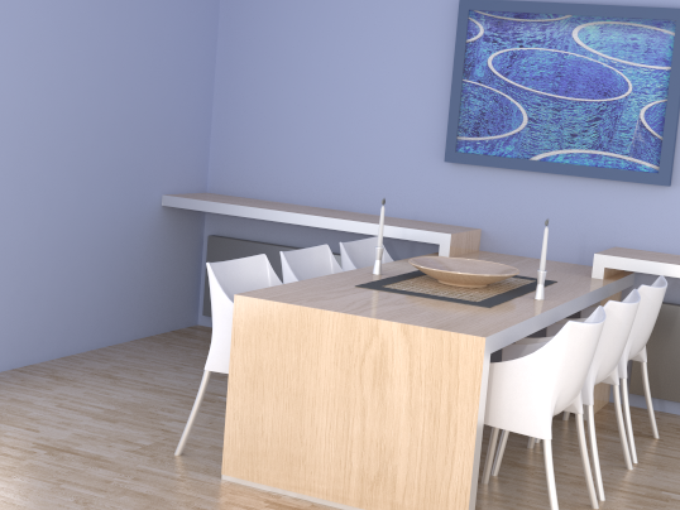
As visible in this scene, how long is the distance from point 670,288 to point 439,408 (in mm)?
2374

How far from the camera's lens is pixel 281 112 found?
675cm

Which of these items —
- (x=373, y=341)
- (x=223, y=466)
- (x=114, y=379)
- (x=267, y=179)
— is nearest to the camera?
(x=373, y=341)

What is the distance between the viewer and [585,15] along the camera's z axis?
228 inches

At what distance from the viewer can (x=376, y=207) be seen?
6.52 meters

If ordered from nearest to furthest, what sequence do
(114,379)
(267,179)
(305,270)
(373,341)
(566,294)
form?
(373,341) → (566,294) → (305,270) → (114,379) → (267,179)

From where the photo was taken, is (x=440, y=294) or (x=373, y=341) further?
(x=440, y=294)

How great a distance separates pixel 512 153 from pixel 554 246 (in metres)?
0.56

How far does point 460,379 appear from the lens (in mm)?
3835

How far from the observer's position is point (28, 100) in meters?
5.56

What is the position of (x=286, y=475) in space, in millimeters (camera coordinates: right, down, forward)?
(-197, 818, 4186)

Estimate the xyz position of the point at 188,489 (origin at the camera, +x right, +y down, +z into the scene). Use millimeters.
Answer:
(-555, 865, 4188)

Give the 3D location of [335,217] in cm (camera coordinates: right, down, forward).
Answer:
(-2, -20, 616)

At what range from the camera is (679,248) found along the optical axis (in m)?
5.74

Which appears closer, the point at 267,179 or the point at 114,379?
the point at 114,379

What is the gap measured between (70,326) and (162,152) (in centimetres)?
118

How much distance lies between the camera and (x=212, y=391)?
5.57m

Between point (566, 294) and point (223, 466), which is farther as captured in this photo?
point (566, 294)

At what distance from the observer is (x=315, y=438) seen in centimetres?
412

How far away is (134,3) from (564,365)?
3463 millimetres

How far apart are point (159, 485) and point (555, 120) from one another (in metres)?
2.94

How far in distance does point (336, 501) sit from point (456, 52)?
2941 millimetres

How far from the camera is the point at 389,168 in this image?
6.45 m
